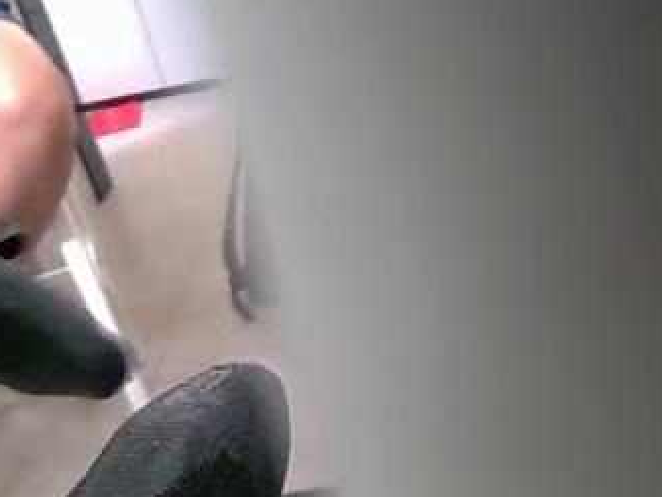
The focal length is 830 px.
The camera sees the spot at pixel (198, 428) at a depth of 94 mm.
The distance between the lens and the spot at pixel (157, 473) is 71 mm.
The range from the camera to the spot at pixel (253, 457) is 94 mm.
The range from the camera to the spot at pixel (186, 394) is 86 mm.
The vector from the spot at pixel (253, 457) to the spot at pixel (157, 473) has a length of 24 mm.
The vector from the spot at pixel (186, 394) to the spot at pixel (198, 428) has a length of 9 mm.
